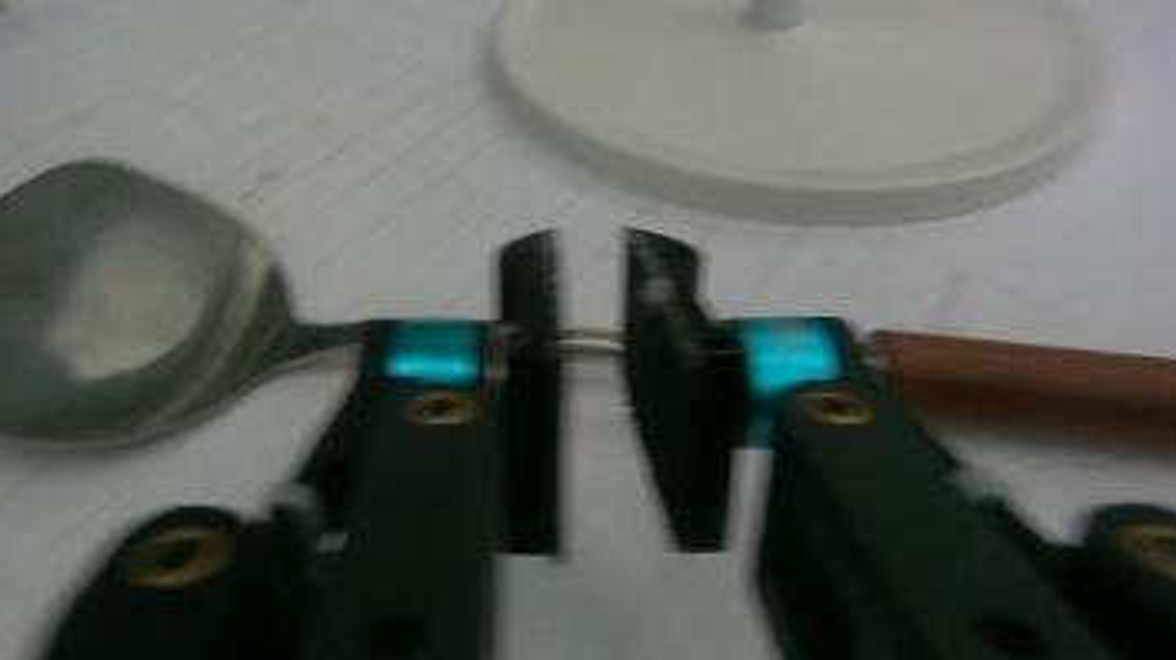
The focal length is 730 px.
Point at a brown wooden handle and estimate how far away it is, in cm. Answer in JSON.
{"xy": [1111, 398], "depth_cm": 13.6}
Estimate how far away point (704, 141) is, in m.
0.208
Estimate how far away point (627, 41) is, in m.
0.257
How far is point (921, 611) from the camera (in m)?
0.048
